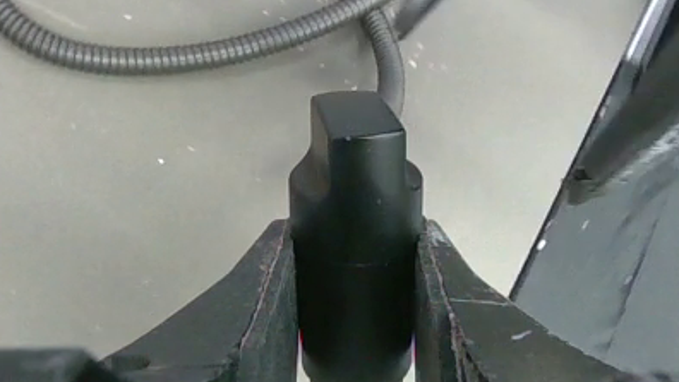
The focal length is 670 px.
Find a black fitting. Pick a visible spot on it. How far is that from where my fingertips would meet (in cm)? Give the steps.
Where the fingertips would meet: at (357, 238), depth ≈ 14.9 cm
Black fitting: at (354, 185), depth ≈ 11.2 cm
Forward = object depth - fingertip depth = 11.2 - 14.9 = -3.7 cm
Right of the fingertips ≈ -0.1 cm
Down from the fingertips ≈ -1.3 cm
Straight-line distance = √(forward² + right² + down²) = √((-3.7)² + (-0.1)² + (-1.3)²) = 3.9 cm
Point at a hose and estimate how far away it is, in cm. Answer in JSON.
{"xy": [362, 0], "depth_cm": 37.9}
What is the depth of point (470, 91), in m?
0.398
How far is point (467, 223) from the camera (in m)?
0.372
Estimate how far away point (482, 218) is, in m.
0.376
